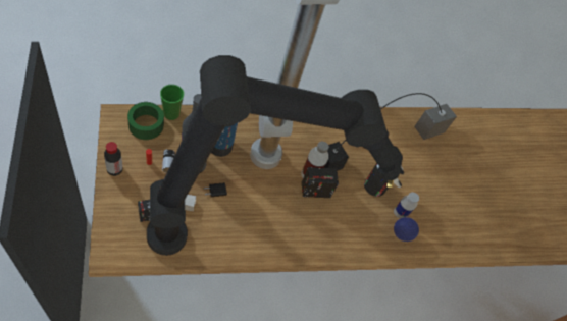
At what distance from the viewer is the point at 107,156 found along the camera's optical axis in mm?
1387

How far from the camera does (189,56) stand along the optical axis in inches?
111.86

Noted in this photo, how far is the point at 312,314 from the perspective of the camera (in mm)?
2226

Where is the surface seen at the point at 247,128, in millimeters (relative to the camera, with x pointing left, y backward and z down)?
(110, -1633, -96)

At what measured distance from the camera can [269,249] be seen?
143.7cm

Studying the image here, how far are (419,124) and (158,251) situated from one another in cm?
90.1

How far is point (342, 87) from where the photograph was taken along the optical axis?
2.923 m

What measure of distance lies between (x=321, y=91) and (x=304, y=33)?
175.4 cm

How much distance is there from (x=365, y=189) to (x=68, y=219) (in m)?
1.003

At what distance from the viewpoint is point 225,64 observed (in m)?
0.891

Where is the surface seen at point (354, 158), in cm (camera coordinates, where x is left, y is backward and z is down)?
(-21.2, -164.9, -0.6)

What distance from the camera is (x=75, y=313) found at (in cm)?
193.6

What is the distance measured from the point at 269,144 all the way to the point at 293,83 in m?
0.264

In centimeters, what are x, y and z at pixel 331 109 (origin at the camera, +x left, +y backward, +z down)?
(-9.1, -103.0, -9.6)

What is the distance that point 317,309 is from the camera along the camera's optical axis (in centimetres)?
224.2

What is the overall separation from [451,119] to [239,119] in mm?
972

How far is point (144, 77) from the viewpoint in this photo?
8.888 feet
